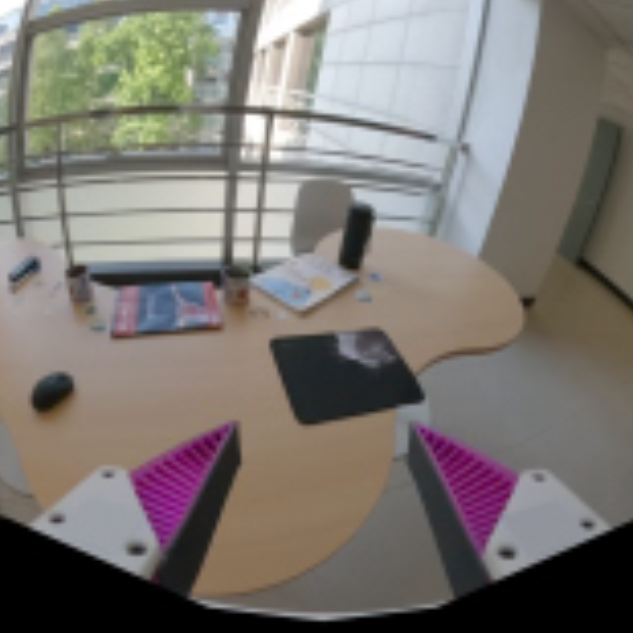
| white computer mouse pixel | Can't see any white computer mouse |
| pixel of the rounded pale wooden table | <193, 394> |
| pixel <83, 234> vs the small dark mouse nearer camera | small dark mouse |
